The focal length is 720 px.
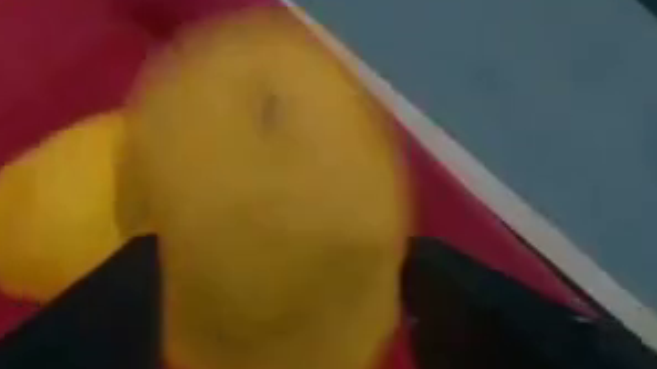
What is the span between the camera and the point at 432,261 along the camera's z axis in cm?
9.8

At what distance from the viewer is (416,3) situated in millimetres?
1099

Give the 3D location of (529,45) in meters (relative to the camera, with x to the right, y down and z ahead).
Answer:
(0.309, -0.220, 1.168)

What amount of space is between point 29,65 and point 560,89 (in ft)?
3.552

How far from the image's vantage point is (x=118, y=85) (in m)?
0.219

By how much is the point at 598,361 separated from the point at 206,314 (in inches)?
2.74

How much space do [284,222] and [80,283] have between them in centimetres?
4.5

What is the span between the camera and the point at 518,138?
1120 millimetres

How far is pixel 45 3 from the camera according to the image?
6.96 inches

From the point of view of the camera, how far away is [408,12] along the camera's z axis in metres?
1.089

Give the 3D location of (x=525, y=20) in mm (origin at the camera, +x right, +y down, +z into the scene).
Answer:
(305, -260, 1176)

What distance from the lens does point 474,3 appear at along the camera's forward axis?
1.145m

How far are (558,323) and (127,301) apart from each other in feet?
0.153

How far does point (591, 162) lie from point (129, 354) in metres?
1.164

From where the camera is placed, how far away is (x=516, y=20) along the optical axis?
1170 mm

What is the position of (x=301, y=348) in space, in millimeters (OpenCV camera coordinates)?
(-5, 29, 129)

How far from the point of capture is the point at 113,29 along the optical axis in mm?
214

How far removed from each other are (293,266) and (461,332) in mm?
40
